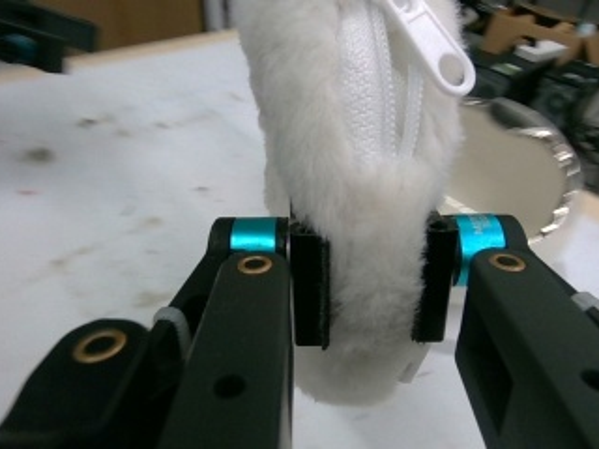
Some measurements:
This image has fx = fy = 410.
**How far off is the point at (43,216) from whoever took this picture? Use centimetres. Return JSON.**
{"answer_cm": 32.1}

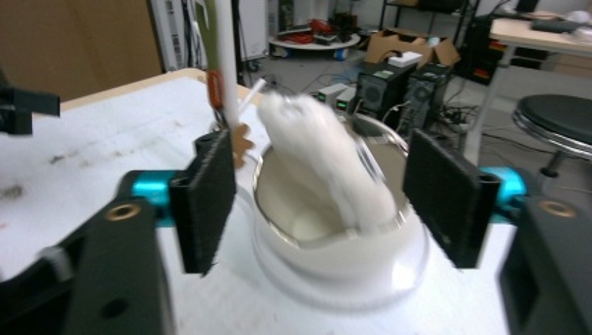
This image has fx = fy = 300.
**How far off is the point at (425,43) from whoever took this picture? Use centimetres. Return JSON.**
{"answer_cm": 227.5}

